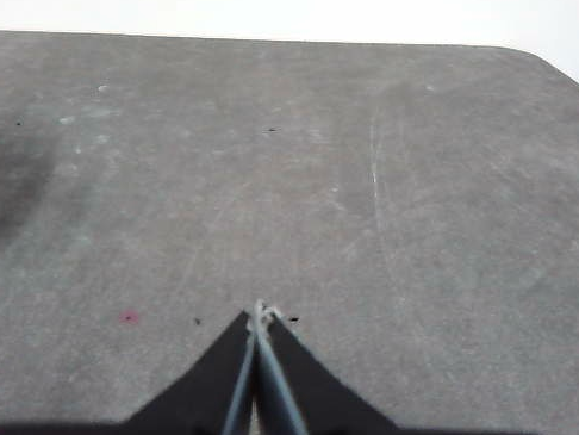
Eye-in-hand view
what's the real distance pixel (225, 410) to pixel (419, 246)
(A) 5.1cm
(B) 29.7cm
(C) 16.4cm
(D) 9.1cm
B

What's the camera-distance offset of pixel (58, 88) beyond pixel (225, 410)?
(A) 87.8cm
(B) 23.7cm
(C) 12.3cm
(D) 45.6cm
D

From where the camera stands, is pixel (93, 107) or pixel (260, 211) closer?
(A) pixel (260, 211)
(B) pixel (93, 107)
A

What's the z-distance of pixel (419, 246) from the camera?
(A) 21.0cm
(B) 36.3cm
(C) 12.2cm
B

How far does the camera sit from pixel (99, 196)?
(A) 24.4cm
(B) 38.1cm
B

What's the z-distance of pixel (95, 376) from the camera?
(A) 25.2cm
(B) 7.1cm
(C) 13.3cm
A

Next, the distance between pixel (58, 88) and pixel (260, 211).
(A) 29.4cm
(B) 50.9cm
A

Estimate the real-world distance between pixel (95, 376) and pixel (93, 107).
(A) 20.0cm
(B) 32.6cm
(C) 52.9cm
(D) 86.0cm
B

